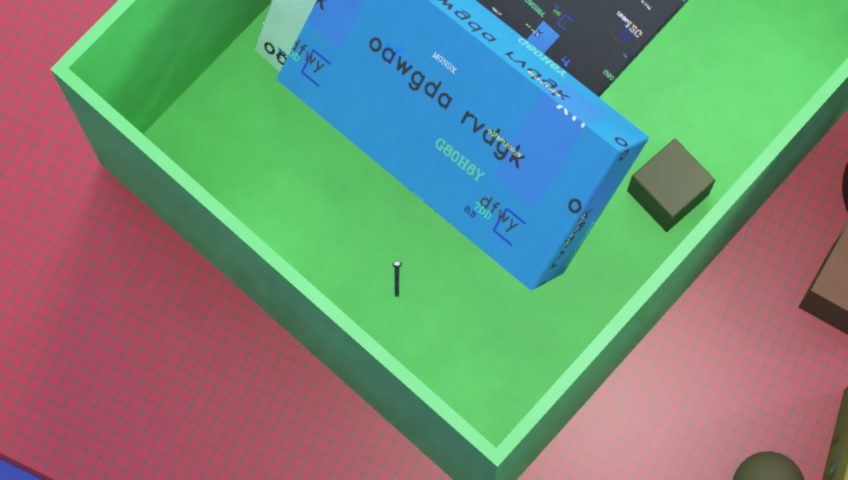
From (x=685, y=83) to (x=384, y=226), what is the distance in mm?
195

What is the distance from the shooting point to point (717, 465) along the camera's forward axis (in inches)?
47.25

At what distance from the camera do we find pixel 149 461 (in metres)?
1.20

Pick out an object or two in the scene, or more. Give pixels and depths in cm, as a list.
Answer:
- box (468, 122): 107.5 cm

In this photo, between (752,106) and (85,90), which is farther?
(752,106)

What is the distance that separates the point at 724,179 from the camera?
1.24m

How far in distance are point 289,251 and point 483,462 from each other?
0.750 ft

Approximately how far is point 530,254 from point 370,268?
173mm

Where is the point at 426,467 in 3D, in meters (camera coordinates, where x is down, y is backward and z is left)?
(0.127, -1.201, -0.001)

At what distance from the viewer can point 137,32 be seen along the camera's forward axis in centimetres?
112.4

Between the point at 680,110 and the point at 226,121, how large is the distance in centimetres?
26.4

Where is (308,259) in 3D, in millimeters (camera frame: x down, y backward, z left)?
(11, -1227, 66)

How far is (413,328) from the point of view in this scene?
1217mm

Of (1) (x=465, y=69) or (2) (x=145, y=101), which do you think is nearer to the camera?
(1) (x=465, y=69)

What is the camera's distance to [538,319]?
1.22 meters

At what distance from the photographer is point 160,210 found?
1.21 meters

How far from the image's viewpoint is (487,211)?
1082 mm

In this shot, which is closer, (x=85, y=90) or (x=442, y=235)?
(x=85, y=90)
